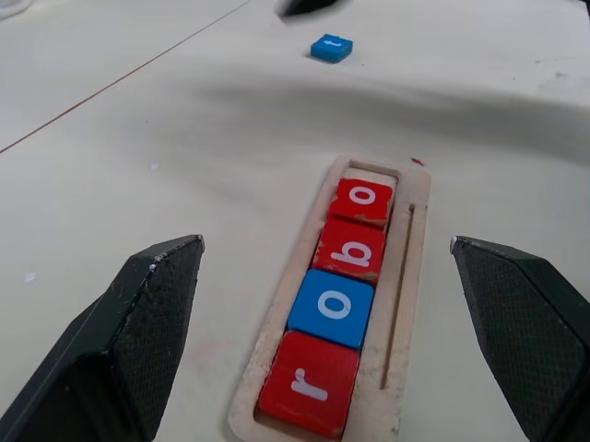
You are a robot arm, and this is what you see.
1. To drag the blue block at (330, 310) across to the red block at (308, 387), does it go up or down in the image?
Down.
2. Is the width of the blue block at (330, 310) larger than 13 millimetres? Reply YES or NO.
YES.
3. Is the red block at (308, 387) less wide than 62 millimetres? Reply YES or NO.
YES.
